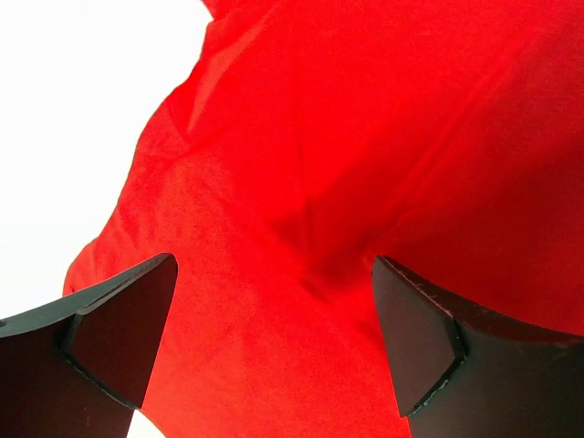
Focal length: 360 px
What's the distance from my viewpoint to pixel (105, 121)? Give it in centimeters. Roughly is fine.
19 cm, roughly.

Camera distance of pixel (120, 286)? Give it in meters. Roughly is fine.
I'd estimate 0.10 m.

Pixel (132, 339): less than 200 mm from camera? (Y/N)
Y

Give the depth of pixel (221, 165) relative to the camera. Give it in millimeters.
Roughly 170 mm from the viewpoint.

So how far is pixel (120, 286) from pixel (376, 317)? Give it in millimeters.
Best guess: 117 mm.

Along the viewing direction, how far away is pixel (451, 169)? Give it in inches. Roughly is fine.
5 in.

